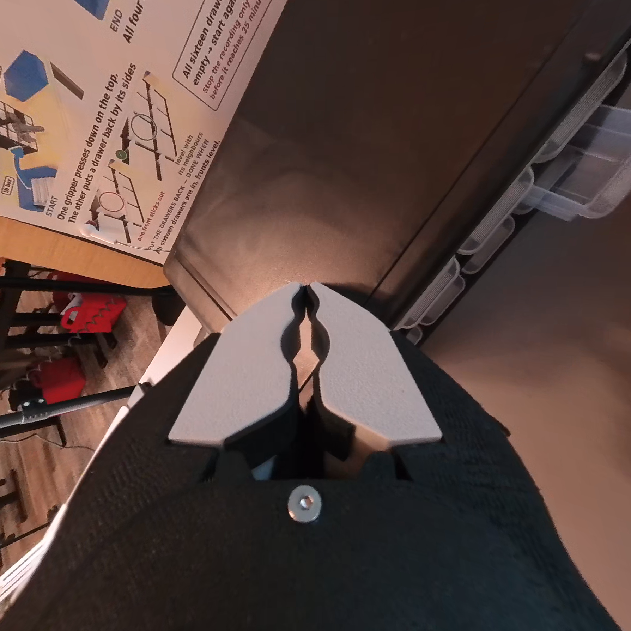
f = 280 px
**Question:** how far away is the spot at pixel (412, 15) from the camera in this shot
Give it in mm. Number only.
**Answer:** 125

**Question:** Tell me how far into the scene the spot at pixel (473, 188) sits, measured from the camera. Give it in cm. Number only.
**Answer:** 11.5

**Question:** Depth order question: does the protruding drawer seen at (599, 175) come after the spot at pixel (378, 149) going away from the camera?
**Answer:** Yep.

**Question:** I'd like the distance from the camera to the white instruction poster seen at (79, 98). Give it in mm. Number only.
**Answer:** 171

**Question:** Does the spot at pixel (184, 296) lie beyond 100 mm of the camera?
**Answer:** Yep.

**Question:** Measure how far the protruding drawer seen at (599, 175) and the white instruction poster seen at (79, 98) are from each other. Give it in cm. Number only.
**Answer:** 33.1

